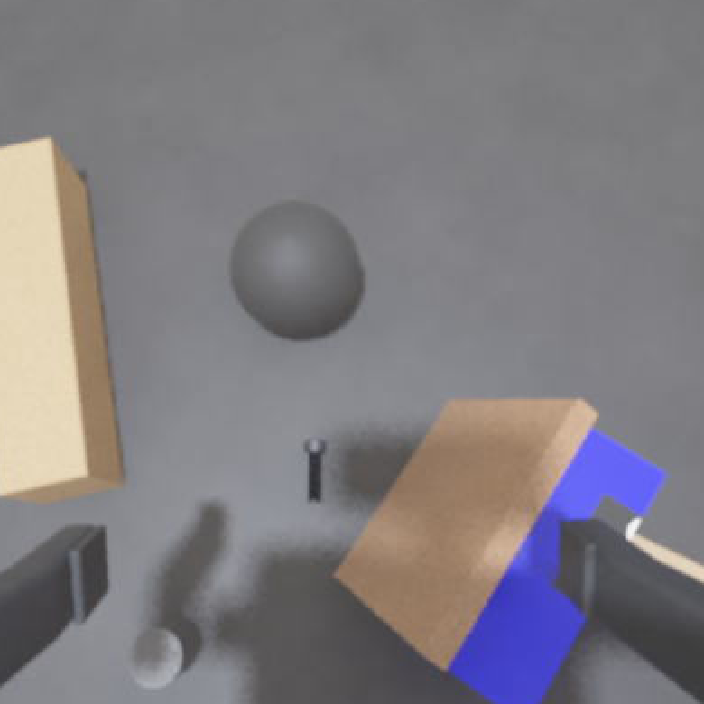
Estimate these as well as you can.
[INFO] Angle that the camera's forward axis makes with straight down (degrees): 18
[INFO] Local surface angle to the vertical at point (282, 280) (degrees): 54
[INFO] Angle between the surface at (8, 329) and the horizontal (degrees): 0
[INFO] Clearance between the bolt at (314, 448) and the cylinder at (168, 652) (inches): 2.7
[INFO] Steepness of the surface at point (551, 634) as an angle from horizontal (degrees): 0
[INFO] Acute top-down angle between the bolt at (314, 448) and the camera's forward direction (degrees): 0
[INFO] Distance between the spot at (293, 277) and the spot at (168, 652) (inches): 5.8
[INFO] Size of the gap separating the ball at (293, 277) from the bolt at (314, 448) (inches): 1.8
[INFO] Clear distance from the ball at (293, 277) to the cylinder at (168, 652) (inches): 4.9
